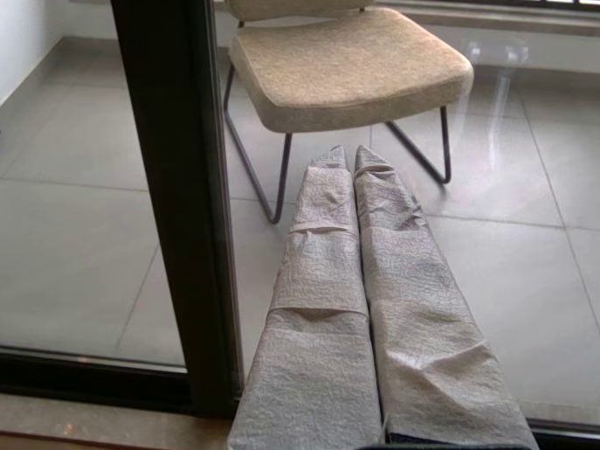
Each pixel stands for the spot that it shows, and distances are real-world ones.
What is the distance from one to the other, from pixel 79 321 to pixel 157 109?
90.4 centimetres

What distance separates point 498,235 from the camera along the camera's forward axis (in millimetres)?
1687

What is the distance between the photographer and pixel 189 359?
1.12 meters

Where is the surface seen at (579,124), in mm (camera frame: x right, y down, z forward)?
(1014, -359, 2042)

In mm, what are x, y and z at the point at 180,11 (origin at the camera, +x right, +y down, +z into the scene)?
(-134, -240, 641)

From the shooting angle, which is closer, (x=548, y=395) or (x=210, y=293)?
(x=210, y=293)

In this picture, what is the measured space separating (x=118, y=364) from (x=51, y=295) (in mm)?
357

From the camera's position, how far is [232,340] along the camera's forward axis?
1.11 meters

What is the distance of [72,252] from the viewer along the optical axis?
1594 millimetres

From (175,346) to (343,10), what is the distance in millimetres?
1199

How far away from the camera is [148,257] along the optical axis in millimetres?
1597

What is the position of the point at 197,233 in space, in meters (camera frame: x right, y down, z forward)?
(-0.156, 0.016, 0.890)

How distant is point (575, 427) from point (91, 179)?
147.6 cm

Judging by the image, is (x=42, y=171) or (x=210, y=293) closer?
(x=210, y=293)

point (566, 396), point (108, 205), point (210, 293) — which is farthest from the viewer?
point (108, 205)

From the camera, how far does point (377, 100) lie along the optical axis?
4.921 feet

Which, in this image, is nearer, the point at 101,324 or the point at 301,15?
the point at 101,324

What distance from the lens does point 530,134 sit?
2.01 meters

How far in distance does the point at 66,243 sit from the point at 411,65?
109.6 cm

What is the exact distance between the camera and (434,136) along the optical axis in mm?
1997

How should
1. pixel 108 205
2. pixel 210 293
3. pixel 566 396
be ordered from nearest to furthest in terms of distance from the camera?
pixel 210 293
pixel 566 396
pixel 108 205

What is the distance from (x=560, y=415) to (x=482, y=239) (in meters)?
0.54

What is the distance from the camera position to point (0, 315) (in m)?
1.50
